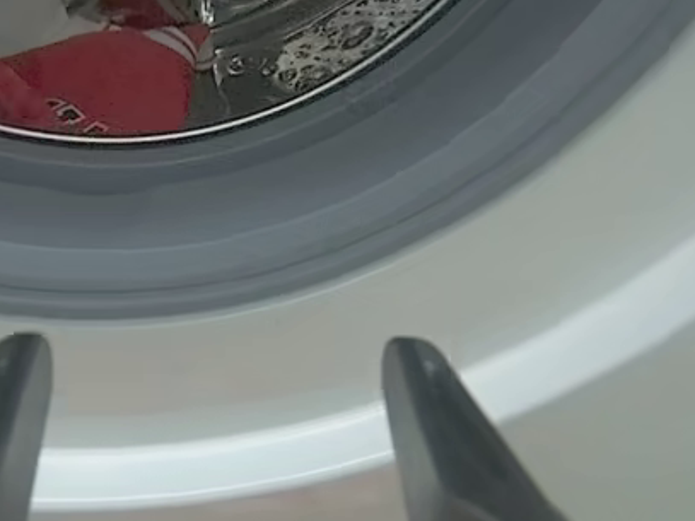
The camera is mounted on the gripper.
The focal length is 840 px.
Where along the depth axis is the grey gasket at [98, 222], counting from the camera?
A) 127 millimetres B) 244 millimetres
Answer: B
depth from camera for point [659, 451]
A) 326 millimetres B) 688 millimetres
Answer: A
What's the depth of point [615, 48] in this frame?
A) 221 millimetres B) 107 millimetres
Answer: A
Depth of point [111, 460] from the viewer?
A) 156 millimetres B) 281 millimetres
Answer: B
